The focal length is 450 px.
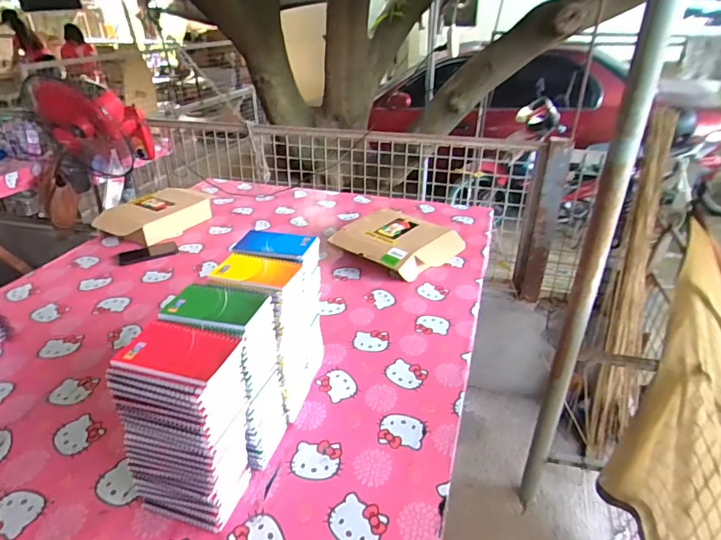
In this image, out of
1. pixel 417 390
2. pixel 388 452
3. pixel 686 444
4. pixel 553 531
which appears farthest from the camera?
pixel 553 531

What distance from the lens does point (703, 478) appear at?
3.937ft

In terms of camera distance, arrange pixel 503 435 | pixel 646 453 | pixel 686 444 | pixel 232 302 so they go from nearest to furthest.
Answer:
pixel 232 302
pixel 686 444
pixel 646 453
pixel 503 435

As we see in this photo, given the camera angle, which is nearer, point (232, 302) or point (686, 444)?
point (232, 302)

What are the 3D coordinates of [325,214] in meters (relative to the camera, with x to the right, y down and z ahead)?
(-0.133, -0.211, 1.707)

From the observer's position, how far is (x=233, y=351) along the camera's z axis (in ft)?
1.86

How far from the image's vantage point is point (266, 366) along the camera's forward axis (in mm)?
687

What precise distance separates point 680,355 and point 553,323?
0.55 metres

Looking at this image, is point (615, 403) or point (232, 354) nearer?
point (232, 354)

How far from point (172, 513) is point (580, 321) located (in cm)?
109.5

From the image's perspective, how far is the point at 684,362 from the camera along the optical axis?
1.31 m

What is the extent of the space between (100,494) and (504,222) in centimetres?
177.6

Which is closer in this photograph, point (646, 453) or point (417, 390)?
point (417, 390)

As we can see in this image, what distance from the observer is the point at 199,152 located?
2.12 metres

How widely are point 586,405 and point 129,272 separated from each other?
1796 mm

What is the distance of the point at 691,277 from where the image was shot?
136.5 cm

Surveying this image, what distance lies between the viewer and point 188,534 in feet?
2.13

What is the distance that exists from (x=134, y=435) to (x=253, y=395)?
0.16m

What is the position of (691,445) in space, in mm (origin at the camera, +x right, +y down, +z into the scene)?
(945, 502, 1288)

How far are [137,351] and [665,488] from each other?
1.57 meters

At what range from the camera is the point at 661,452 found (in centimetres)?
139.6

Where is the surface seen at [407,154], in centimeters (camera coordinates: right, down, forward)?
(18.7, -46.3, 181.3)

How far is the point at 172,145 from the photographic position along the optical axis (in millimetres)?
2216
